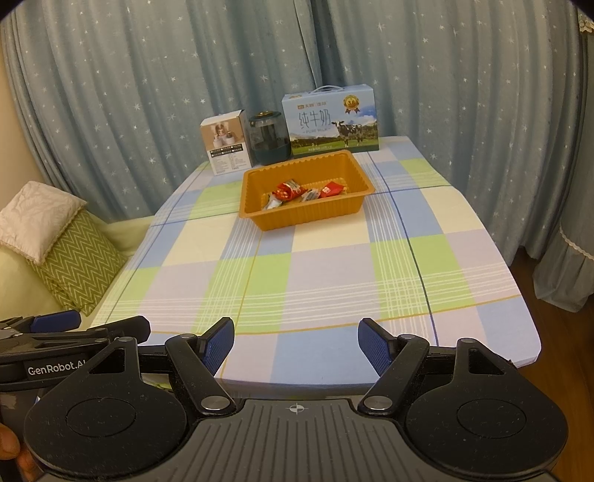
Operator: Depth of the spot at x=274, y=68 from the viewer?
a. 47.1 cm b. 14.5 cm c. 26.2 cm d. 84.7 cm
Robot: d
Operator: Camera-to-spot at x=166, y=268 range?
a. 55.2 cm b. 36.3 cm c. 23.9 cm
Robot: a
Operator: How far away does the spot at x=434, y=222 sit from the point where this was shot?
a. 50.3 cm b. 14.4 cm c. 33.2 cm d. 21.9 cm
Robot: a
